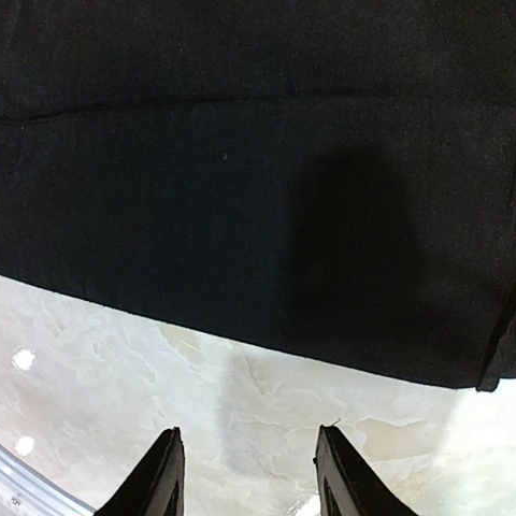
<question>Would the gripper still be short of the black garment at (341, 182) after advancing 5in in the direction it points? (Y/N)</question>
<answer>N</answer>
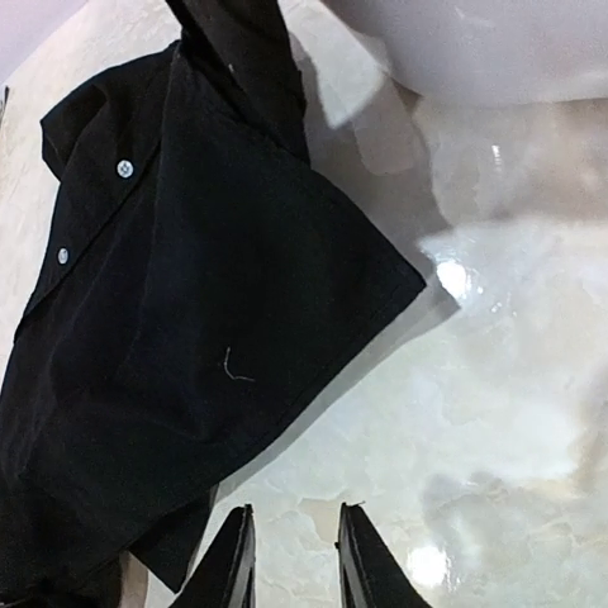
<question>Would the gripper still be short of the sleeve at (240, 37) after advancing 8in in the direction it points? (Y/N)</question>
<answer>N</answer>
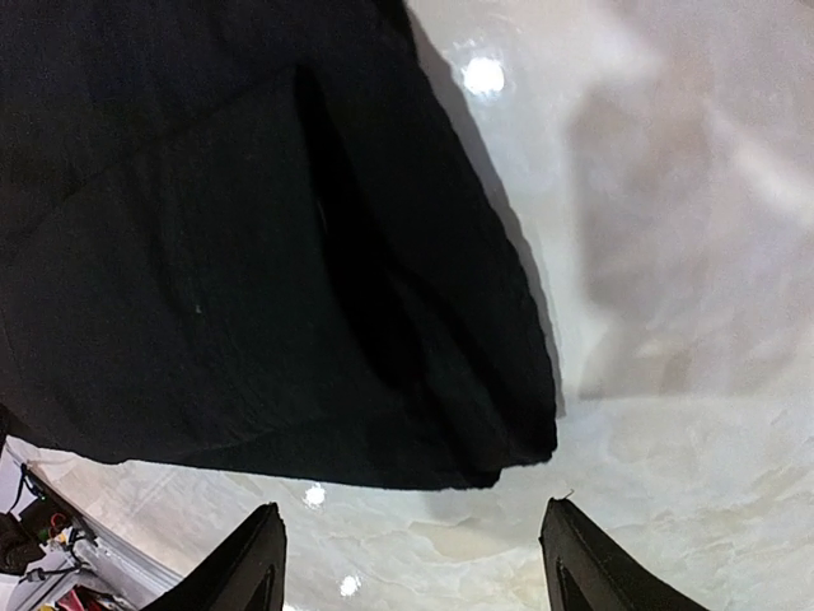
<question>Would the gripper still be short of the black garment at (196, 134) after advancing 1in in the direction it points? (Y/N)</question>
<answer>Y</answer>
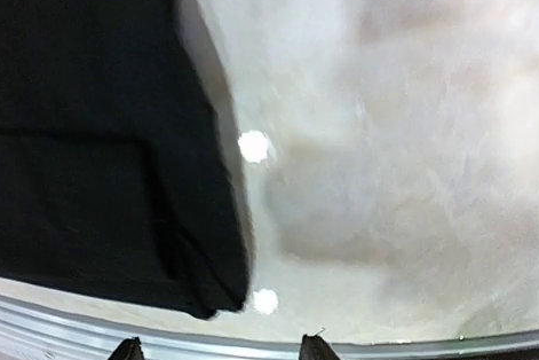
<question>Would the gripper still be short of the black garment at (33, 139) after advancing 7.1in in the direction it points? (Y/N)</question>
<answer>N</answer>
